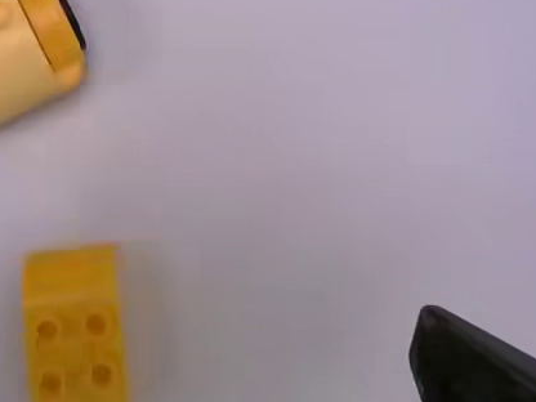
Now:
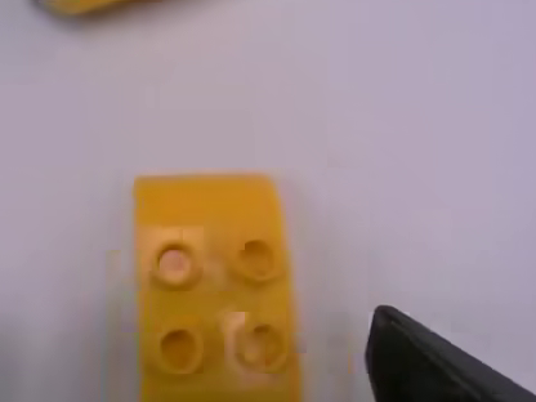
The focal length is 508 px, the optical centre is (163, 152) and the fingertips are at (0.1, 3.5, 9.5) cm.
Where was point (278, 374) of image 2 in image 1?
[116, 397]
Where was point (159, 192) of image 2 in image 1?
[38, 270]
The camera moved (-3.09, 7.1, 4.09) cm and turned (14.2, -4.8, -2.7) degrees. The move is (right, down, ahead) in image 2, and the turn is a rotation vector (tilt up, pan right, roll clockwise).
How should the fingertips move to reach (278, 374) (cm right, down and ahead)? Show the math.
Same point in image 1: (116, 397)
Lens distortion: small
With the camera's turn undone = (116, 397) rotated by (-14.2, 4.8, 2.7) degrees = (138, 573)
Shift in y = 573 − 374 = 199 px
Pixels from centre = 573 − 152 = 421 px
Depth = (focal length × move down − pixels from centre × move ahead) ÷ shift = (508 × 7.1 − 421 × 4.09) ÷ 199 = (3606.8 − 1721.89) ÷ 199 = 1884.91 ÷ 199 = 9.5 cm
Right of the camera = (x − centre x) × depth ÷ focal length = (278 − 163) × 9.5 ÷ 508 = 2.2 cm
Down from the camera = (y − centre y) × depth ÷ focal length = (374 − 152) × 9.5 ÷ 508 = 4.2 cm
Offset = (right, down, depth) − fingertips = (2.2, 4.2, 9.5) − (0.1, 3.5, 9.5) = (2.1, 0.7, 0.0) cm
Would closing now pinch that exact spot? maybe
